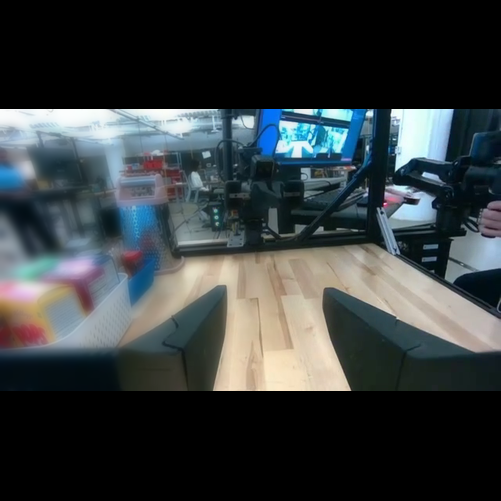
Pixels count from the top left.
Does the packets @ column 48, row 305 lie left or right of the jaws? Left
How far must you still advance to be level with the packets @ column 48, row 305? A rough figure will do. 14 cm
